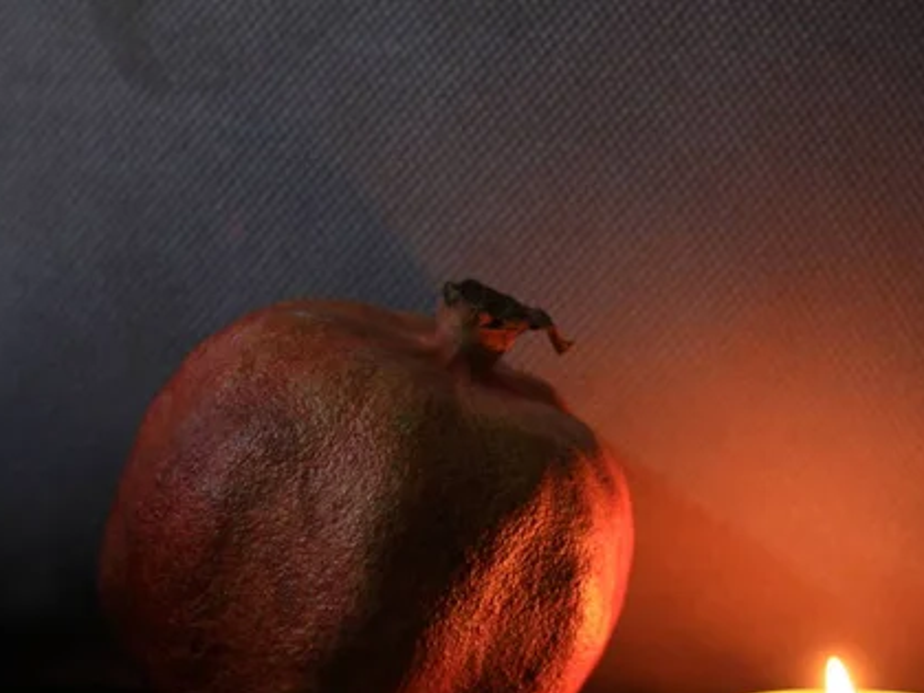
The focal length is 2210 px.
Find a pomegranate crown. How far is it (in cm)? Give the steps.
Location: (500, 311)
Edges: (445, 289), (570, 342)
Size in pixels = sqrt((570 - 445)^2 + (342 - 289)^2) = 136 px
True size ≈ 2.2 cm
Distance = focal length * true size / size in pixels = 2210 * 2.2 / 136 = 35.8 cm
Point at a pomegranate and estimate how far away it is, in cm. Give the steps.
Location: (368, 540)
Edges: (108, 522), (628, 557)
Size in pixels = sqrt((628 - 108)^2 + (557 - 522)^2) = 521 px
True size ≈ 8.4 cm
Distance = focal length * true size / size in pixels = 2210 * 8.4 / 521 = 35.6 cm
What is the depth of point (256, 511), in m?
0.353
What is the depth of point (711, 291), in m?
0.430
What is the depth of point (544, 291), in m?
0.439
